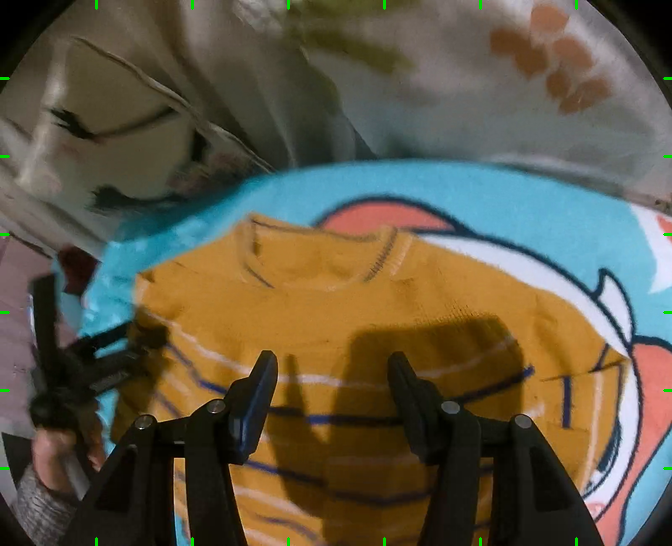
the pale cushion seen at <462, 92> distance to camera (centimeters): 11.1
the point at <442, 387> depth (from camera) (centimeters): 11.6
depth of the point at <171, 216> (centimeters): 30.6
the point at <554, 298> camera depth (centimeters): 11.1
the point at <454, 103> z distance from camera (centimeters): 12.3
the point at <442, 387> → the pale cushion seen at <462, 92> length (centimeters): 17.4
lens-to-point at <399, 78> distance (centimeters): 12.0
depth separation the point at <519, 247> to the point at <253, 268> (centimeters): 4.8
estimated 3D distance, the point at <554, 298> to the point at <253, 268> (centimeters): 20.8
